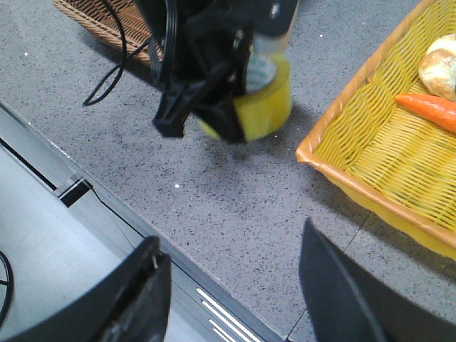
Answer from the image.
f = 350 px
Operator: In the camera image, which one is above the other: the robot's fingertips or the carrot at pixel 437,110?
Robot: The carrot at pixel 437,110
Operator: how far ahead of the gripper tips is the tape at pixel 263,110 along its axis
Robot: 23.9 centimeters
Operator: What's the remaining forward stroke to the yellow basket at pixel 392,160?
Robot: 25.3 centimeters
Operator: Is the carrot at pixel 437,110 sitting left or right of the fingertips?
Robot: Right
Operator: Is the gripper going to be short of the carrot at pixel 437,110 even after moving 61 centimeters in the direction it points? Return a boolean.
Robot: False
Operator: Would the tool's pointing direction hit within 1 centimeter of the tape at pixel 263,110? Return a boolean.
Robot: False
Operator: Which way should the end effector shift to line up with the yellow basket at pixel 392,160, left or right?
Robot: Right
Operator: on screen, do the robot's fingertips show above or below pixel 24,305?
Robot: Above
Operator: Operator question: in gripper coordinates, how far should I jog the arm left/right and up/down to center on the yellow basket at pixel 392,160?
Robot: 17.0 centimeters to the right, 5.8 centimeters down
